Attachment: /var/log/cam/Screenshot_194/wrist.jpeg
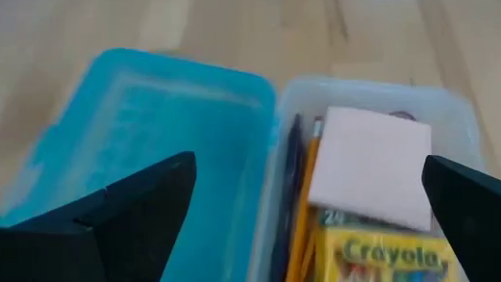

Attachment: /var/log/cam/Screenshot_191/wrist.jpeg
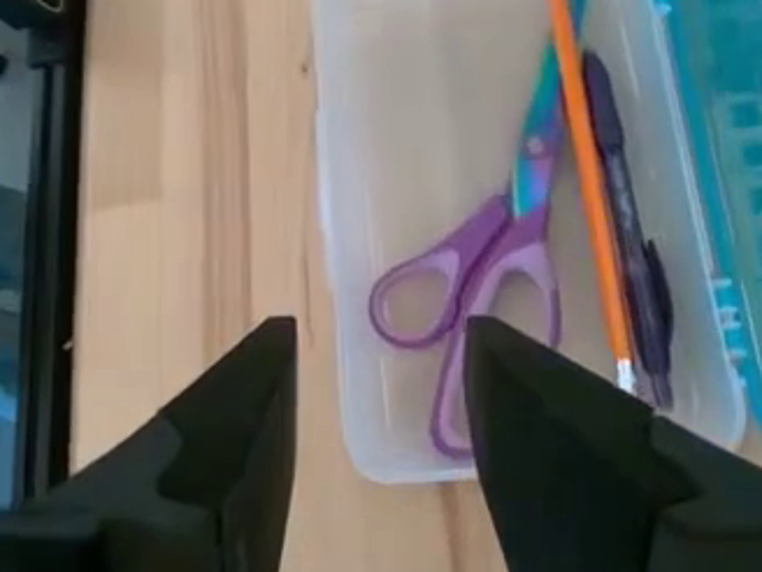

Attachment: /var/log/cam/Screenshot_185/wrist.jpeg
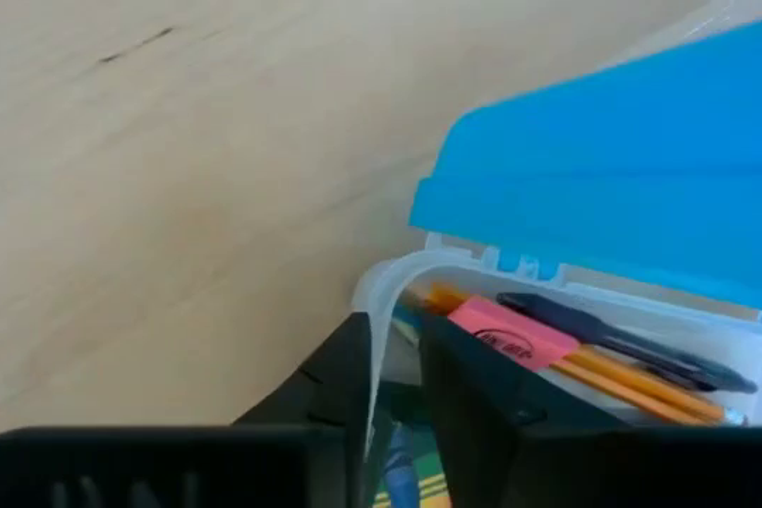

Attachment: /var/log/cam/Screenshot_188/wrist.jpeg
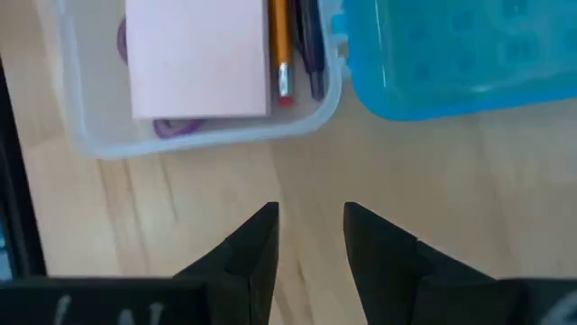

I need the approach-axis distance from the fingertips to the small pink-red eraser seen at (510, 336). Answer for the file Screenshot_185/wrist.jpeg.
0.029 m.
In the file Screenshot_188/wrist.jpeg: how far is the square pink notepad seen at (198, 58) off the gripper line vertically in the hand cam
Up 0.053 m.
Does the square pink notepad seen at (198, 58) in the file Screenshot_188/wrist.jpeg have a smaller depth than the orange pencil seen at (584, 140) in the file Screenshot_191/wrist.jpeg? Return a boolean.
True
